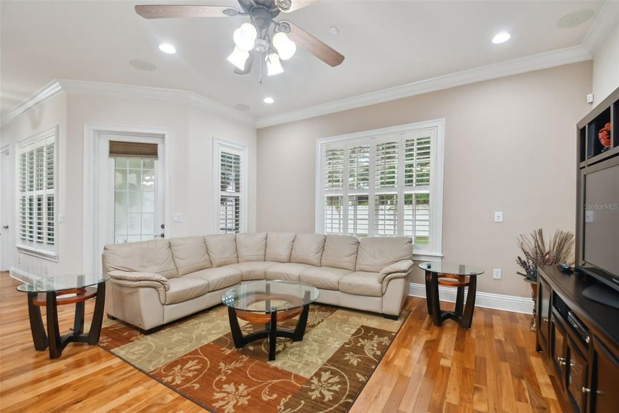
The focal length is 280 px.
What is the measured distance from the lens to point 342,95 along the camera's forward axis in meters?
4.35

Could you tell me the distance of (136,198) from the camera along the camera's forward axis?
4238 mm

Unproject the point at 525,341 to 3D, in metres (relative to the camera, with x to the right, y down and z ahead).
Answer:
(2.05, 1.28, 2.70)

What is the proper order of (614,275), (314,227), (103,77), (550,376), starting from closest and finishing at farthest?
1. (614,275)
2. (550,376)
3. (103,77)
4. (314,227)

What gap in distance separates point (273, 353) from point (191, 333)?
40.0 inches

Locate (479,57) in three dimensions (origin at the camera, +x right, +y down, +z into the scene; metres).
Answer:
(1.93, -1.69, 3.25)

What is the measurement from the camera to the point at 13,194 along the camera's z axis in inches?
209

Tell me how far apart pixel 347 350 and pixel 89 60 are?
4.21 metres

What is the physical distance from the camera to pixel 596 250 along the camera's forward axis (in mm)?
2076

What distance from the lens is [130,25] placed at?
2678 millimetres

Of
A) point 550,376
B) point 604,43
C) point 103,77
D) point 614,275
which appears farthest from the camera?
point 103,77

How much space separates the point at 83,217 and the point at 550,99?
601cm

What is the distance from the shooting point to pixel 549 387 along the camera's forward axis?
2.01m

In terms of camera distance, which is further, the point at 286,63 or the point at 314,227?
the point at 314,227

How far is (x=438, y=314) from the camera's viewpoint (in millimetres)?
3045

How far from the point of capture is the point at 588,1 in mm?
2322

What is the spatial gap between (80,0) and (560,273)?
451 centimetres

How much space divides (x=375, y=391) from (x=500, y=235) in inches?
100

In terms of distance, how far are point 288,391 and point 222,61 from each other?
3.39m

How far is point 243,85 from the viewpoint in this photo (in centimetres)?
402

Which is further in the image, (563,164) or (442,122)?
(442,122)

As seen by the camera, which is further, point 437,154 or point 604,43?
point 437,154

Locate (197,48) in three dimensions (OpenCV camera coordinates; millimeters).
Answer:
(-1200, -1692, 3047)
